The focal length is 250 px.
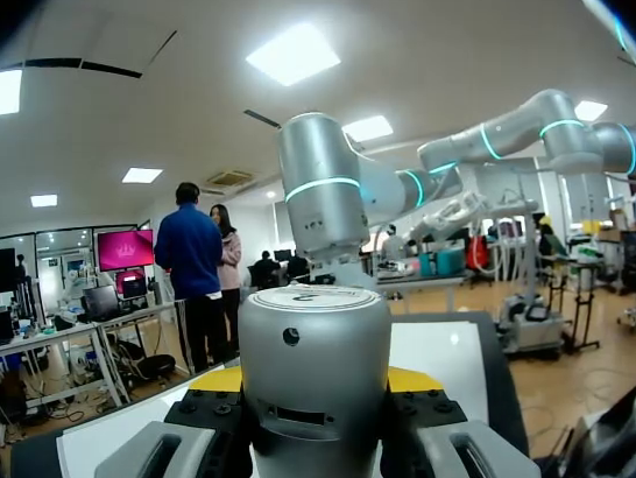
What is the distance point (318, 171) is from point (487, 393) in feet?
1.403

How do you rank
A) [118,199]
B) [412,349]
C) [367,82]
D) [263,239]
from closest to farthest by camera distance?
[412,349] < [367,82] < [118,199] < [263,239]

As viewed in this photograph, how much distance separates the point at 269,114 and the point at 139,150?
179.5cm

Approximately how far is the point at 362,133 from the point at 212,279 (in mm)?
2902

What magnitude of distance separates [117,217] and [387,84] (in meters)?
6.248

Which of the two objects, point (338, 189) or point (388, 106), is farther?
point (388, 106)

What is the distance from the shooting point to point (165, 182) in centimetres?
376.1

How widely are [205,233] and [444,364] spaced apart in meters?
1.551

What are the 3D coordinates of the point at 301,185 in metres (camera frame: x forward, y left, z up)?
(0.289, 0.020, 0.063)

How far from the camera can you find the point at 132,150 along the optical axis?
2.394 metres

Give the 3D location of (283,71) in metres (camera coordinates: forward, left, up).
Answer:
(1.780, 0.298, 1.471)

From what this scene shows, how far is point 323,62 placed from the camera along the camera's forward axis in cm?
173.0

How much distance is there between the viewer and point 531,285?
1517 millimetres

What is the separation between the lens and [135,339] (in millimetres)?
2624

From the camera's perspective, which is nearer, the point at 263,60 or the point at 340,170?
the point at 340,170

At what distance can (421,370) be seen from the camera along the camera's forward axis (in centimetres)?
41.2

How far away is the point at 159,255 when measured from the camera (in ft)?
4.516

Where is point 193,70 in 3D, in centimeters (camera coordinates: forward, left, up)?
(153.8, 104.1, 146.5)

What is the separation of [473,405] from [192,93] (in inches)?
106.86

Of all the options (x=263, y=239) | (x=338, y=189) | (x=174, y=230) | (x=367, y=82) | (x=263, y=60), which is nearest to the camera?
(x=338, y=189)

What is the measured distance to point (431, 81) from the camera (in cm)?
205.8

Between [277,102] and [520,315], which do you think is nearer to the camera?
[520,315]

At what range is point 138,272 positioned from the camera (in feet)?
6.600
